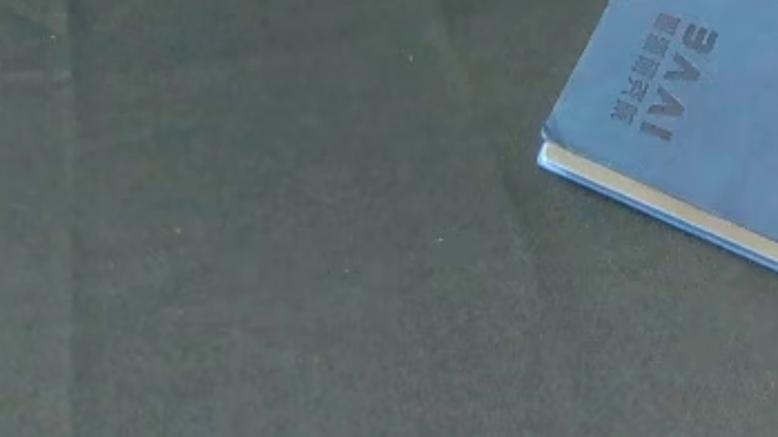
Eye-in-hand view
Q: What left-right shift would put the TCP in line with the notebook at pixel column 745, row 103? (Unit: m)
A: right: 0.093
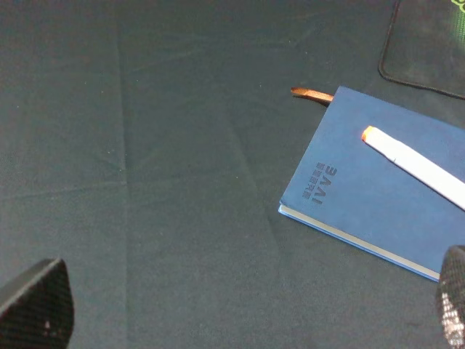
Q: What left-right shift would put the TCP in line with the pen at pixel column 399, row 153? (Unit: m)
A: right: 0.142
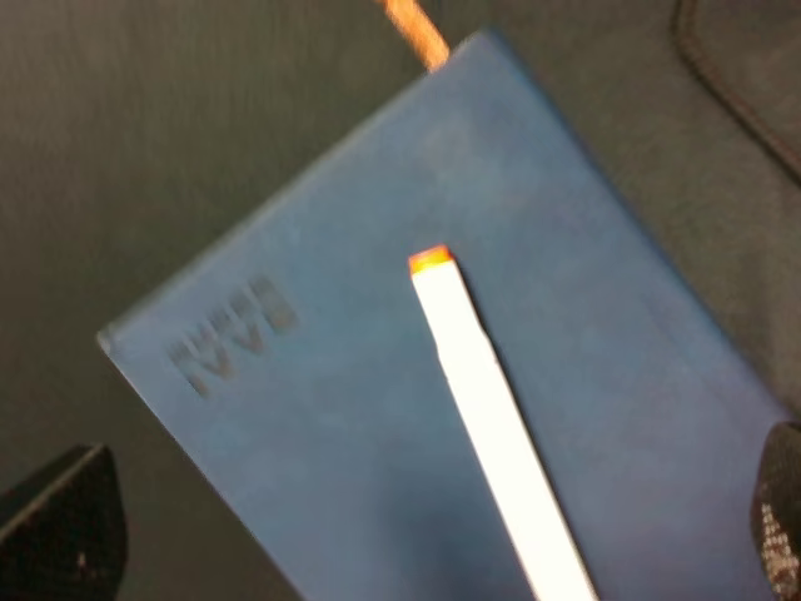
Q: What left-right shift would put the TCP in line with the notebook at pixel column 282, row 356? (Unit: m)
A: left: 0.042
